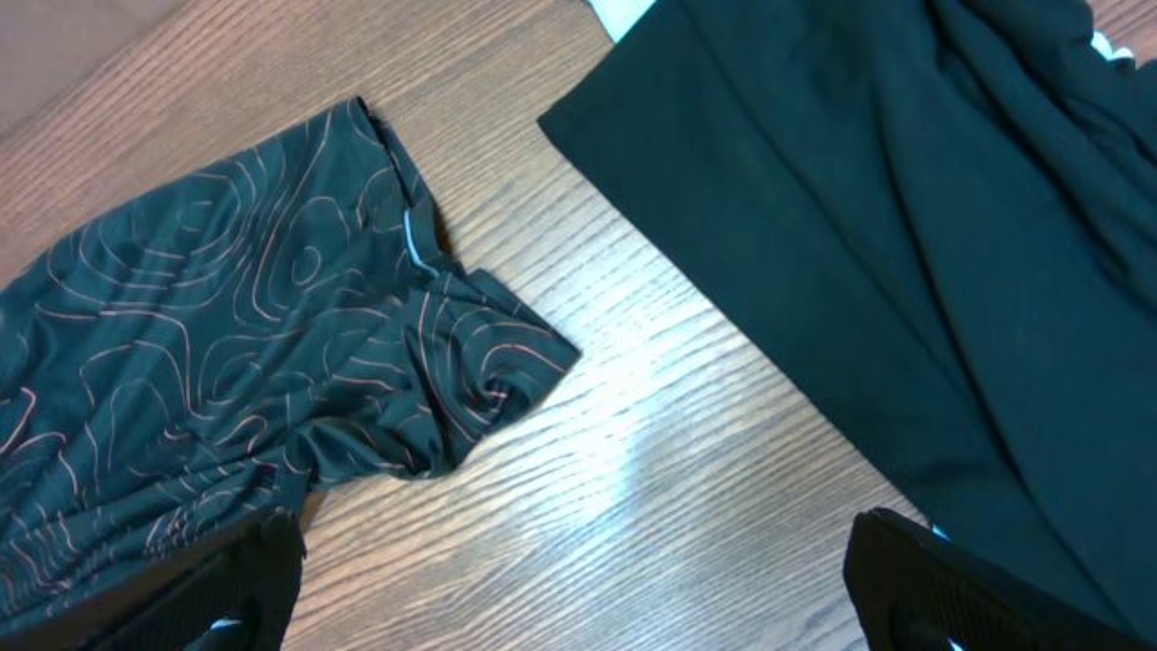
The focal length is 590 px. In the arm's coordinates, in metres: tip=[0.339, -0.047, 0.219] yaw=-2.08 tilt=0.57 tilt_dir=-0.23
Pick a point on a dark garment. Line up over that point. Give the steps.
Dark garment: at (877, 160)
Where the gripper would land: (648, 436)
Error right in the image ≈ 0.115 m
Error up in the image ≈ 0.138 m
Image right, in the arm's axes = (cos(yaw), sin(yaw)) = (cos(-2.08), sin(-2.08)) = (-0.487, -0.873)
Image up, in the arm's axes = (-sin(yaw), cos(yaw)) = (0.873, -0.487)
Move = error right * image right + error up * image up = 0.115 * (-0.487, -0.873) + 0.138 * (0.873, -0.487) = (0.064, -0.168) m
Goal = tip + move = (0.339, -0.047) + (0.064, -0.168) = (0.403, -0.215) m
Distance to move = sqrt(0.064^2 + (-0.168)^2) = 0.180 m
Lined up already (within 0.02 m)? 0.180 >= 0.02, so no
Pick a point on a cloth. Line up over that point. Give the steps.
Cloth: at (259, 351)
Where the gripper would land: (648, 436)
Error right in the image ≈ -0.246 m
Error up in the image ≈ 0.048 m
Image right, in the arm's axes = (cos(yaw), sin(yaw)) = (cos(-2.08), sin(-2.08)) = (-0.487, -0.873)
Image up, in the arm's axes = (-sin(yaw), cos(yaw)) = (0.873, -0.487)
Move = error right * image right + error up * image up = -0.246 * (-0.487, -0.873) + 0.048 * (0.873, -0.487) = (0.162, 0.191) m
Goal = tip + move = (0.339, -0.047) + (0.162, 0.191) = (0.501, 0.144) m
Distance to move = sqrt(0.162^2 + 0.191^2) = 0.250 m
Lined up already (within 0.02 m)? 0.250 >= 0.02, so no
